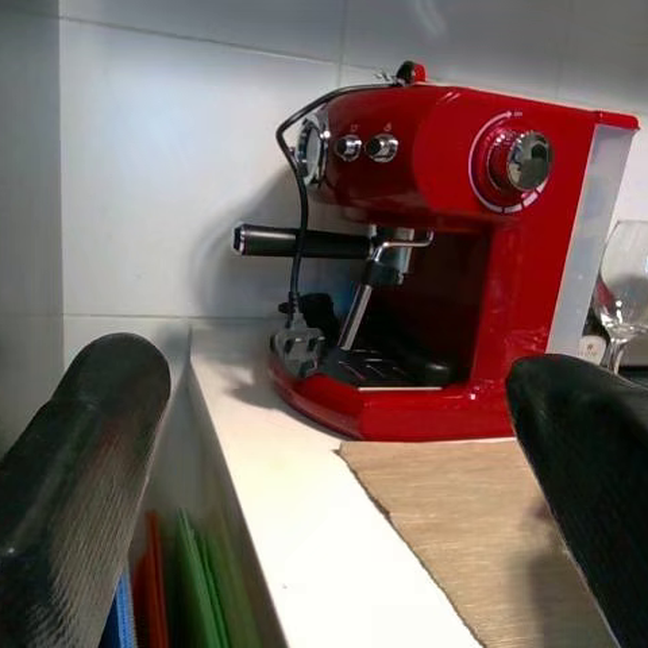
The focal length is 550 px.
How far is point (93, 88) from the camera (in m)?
0.52
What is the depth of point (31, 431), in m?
0.07
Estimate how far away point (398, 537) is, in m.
0.31
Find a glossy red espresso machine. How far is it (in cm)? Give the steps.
Position in the image: (471, 188)
Opposite edges: (364, 439), (461, 88)
Span in pixels = √((461 − 364)² + (439 − 88)²) = 364 px
Real span ≈ 26.5 cm
Depth = focal length × real span / span in pixels = 550 × 26.5 / 364 = 40.0 cm
